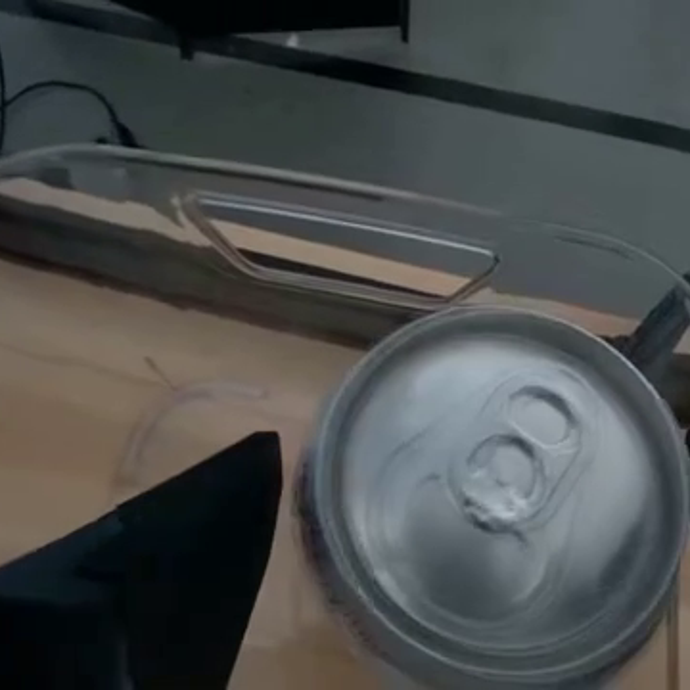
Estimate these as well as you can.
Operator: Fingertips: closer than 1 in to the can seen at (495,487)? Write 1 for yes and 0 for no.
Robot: 1
